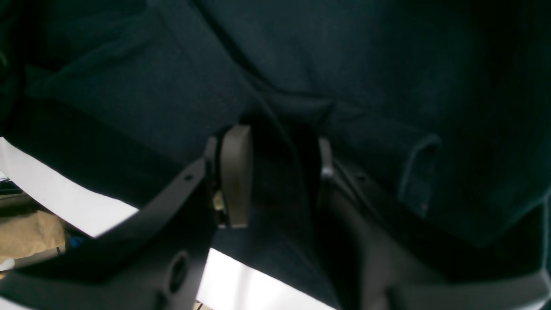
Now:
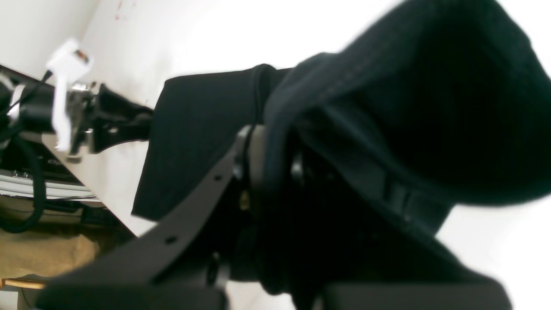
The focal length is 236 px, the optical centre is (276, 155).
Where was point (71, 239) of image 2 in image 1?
[30, 217]
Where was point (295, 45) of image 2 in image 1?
out of view
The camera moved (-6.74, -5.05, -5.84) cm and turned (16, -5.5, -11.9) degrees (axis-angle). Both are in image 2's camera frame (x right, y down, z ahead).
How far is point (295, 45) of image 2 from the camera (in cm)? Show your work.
Same point in image 1: out of view, so can't triangulate
Estimated depth ≈ 30.5 cm
